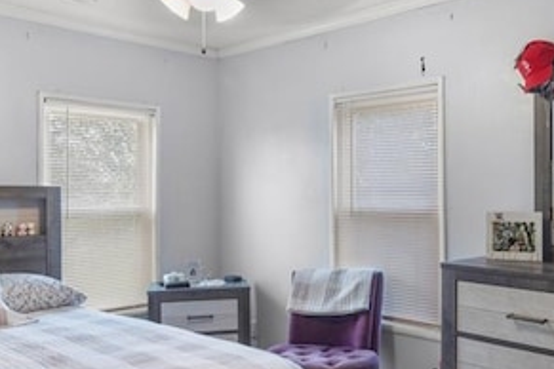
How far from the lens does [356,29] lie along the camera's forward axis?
399 cm

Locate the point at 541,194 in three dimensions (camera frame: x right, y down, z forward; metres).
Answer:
(1.33, 0.06, 3.01)

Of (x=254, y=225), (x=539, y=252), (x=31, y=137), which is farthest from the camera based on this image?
(x=254, y=225)

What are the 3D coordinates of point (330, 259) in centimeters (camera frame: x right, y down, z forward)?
(36, 52, 407)

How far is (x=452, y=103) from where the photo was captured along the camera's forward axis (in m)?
3.47

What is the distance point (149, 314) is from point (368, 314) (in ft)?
4.58

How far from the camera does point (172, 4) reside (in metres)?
2.78

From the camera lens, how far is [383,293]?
12.2 ft

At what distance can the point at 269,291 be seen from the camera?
4483 mm

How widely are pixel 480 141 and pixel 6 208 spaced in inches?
109

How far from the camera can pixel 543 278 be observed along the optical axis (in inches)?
98.5

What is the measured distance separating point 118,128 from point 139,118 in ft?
0.59

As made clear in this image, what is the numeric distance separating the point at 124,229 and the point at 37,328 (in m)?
1.56

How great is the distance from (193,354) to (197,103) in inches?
111

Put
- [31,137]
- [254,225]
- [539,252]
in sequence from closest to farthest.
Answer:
[539,252] < [31,137] < [254,225]

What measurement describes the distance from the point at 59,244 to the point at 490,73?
8.83 feet

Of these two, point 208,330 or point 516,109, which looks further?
point 208,330

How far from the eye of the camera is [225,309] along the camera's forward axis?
13.2 ft

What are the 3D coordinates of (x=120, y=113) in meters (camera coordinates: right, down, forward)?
(-1.05, -0.46, 4.34)

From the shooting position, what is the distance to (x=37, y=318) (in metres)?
3.06

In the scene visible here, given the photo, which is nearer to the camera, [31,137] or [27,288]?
[27,288]

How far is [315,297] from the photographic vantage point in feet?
12.4

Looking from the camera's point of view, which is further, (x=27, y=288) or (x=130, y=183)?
(x=130, y=183)
